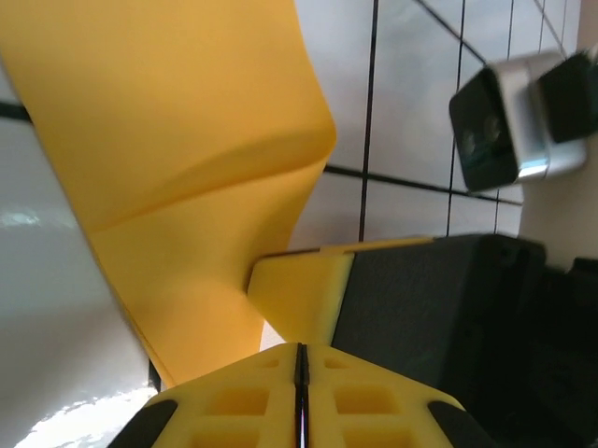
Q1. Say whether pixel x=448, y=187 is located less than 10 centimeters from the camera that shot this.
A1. no

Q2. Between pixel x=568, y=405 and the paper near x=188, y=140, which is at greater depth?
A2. paper near x=188, y=140

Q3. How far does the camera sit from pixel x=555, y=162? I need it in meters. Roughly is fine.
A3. 0.11

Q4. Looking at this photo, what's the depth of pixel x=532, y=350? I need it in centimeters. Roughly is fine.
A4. 10

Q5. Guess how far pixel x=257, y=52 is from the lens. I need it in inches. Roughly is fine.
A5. 5

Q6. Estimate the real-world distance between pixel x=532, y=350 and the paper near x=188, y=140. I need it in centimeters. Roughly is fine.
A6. 11

